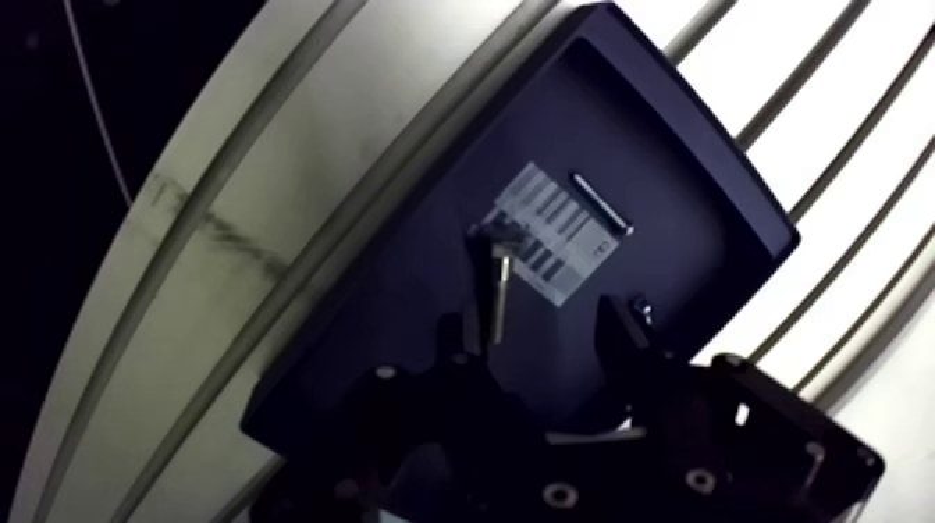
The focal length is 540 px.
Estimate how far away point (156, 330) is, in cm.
21.3
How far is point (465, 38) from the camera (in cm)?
17.6
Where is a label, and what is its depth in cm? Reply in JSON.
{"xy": [569, 244], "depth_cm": 20.1}
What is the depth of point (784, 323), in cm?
24.0
